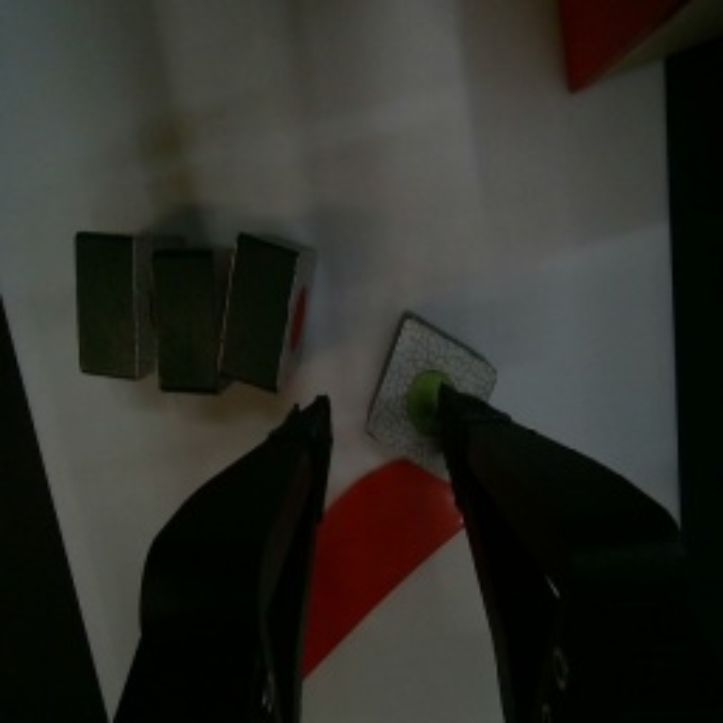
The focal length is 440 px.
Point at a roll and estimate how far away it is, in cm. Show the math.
Pixel: (184, 306)
Edge pixels: (153, 320), (221, 320)
Size in the image = 221 - 153 = 68 px
Actual size ≈ 2.4 cm
Depth = focal length × actual size / size in the image = 440 × 2.4 / 68 = 15.5 cm
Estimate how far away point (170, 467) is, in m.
0.197
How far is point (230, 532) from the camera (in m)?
0.076
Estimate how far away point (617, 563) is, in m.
0.071
